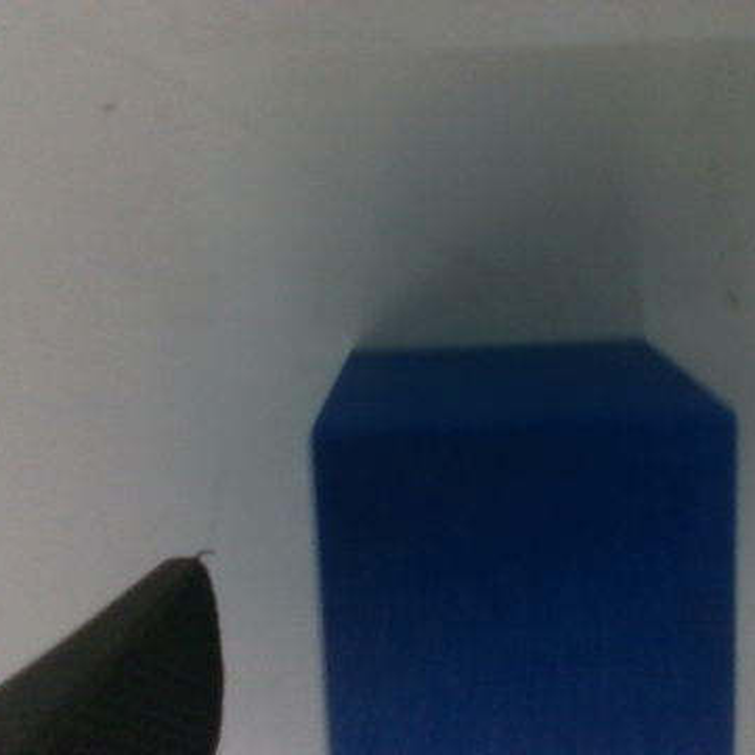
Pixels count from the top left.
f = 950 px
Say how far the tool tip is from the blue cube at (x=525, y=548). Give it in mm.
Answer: 11 mm
